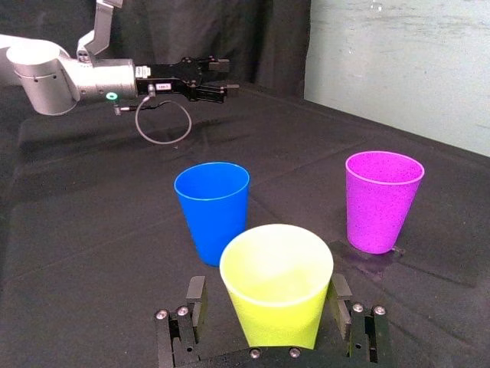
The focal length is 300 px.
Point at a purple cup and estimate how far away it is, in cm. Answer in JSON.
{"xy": [378, 225], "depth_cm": 25.9}
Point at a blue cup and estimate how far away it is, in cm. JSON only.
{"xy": [211, 189], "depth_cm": 29.2}
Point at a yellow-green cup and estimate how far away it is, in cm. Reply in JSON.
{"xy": [278, 291], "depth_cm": 18.5}
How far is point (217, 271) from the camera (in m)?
0.277
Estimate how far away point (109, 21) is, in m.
0.366
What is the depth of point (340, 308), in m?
0.154
